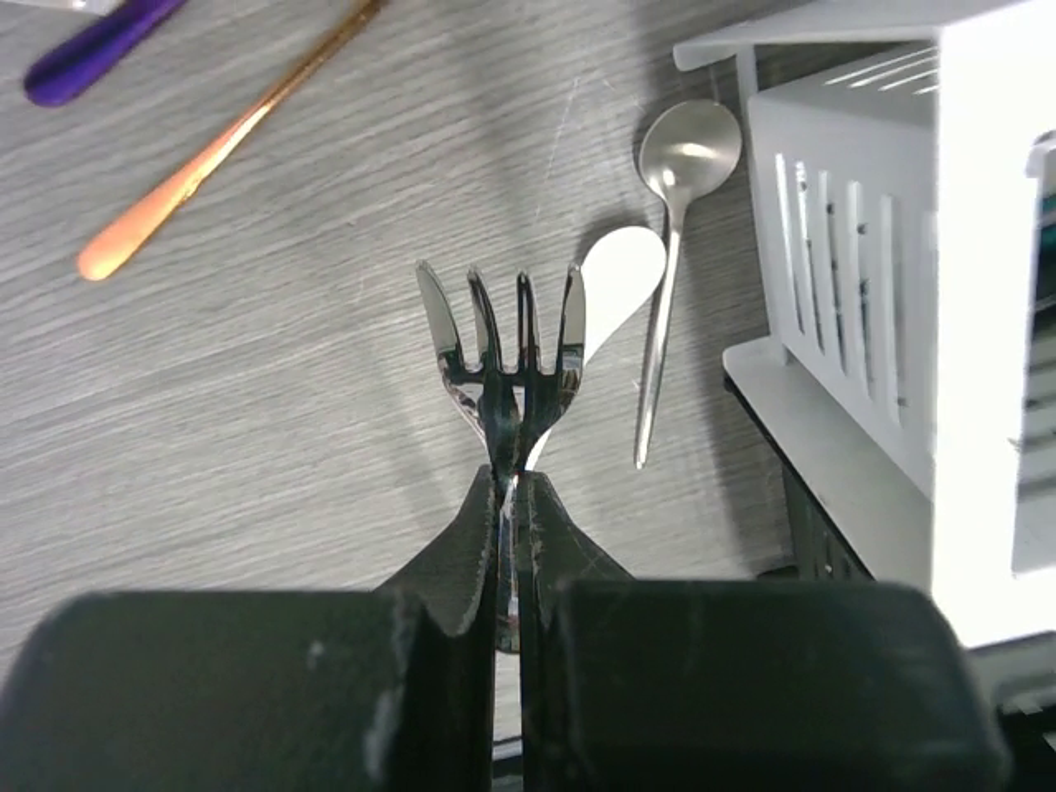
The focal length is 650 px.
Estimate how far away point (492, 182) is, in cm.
20.1
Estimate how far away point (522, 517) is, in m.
0.112
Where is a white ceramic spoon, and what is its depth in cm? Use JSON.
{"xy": [624, 263], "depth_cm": 20.7}
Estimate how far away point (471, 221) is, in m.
0.206
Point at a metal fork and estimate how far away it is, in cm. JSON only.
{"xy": [512, 405], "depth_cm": 13.2}
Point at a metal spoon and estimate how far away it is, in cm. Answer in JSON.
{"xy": [690, 147], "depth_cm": 18.8}
